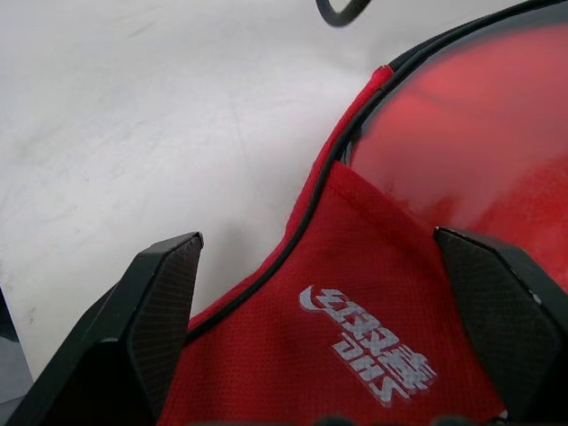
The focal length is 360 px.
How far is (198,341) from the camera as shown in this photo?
9.5 centimetres

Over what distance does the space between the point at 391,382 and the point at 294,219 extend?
5.4 cm

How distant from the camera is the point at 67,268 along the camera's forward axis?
0.428ft

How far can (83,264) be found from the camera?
5.13 inches

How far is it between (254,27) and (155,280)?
16.5 cm

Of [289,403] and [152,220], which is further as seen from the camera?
[152,220]

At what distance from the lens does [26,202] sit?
0.148 meters

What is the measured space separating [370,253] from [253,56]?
12.3 centimetres

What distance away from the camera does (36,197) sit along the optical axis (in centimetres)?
14.9

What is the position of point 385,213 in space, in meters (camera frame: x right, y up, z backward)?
(0.031, 0.000, -0.109)

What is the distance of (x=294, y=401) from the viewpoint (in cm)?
8.6

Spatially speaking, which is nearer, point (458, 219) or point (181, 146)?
point (458, 219)

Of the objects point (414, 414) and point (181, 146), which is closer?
point (414, 414)

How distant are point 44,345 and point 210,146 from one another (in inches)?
3.77

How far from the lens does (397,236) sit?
0.351 feet

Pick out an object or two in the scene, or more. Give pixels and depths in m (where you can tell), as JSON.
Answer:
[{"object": "table tennis paddle", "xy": [464, 130]}, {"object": "white logo", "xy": [365, 341], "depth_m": 0.092}]

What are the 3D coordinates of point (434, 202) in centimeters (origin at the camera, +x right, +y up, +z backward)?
(4.8, 0.3, -11.4)

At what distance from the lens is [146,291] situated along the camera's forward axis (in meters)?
0.066
